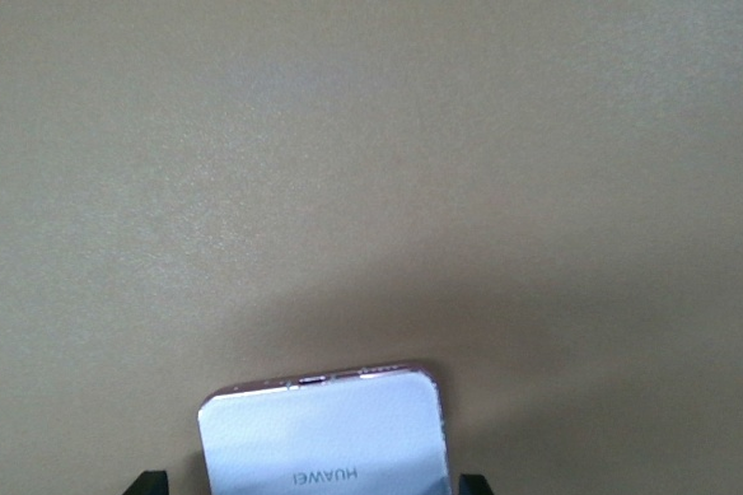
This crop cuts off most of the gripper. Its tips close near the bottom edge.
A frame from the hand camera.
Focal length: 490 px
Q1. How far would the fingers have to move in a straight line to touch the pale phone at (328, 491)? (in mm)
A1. 14 mm.

